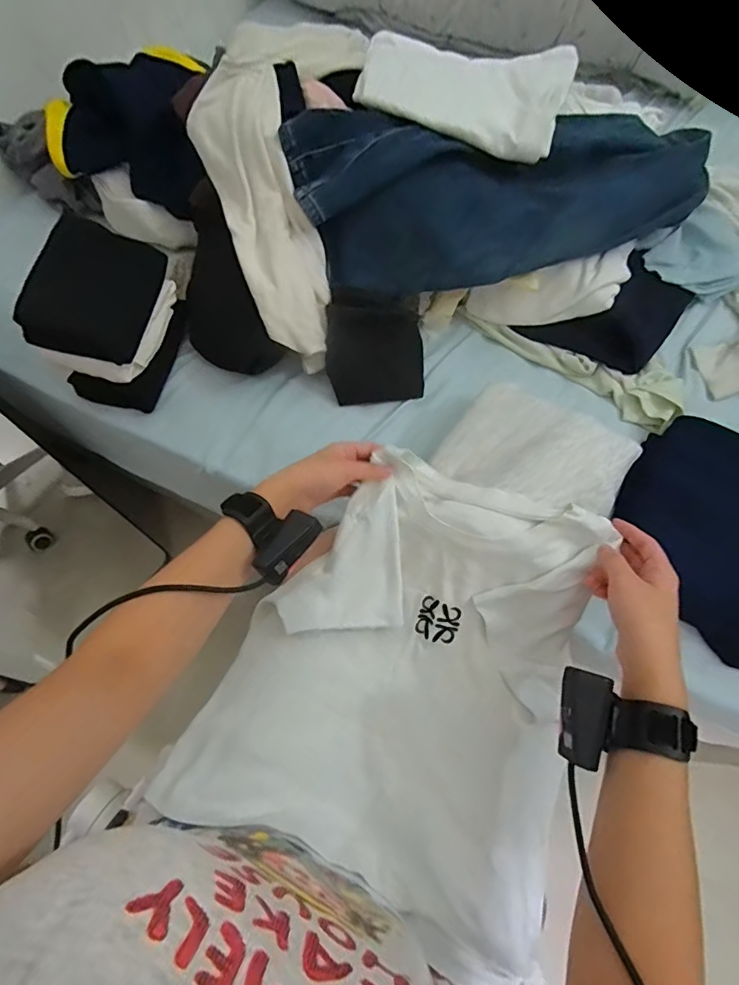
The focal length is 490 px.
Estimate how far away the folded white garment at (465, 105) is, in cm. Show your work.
Edges: (367, 49), (560, 112)
Real size ≈ 26.1 cm
Size in the image = sqrt((560 - 367)^2 + (112 - 49)^2) = 203 px
Depth = focal length * real size / size in the image = 490 * 26.1 / 203 = 63.0 cm
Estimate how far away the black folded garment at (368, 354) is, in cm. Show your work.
Edges: (361, 290), (361, 405)
Real size ≈ 15.8 cm
Size in the image = 405 - 290 = 115 px
Depth = focal length * real size / size in the image = 490 * 15.8 / 115 = 67.3 cm
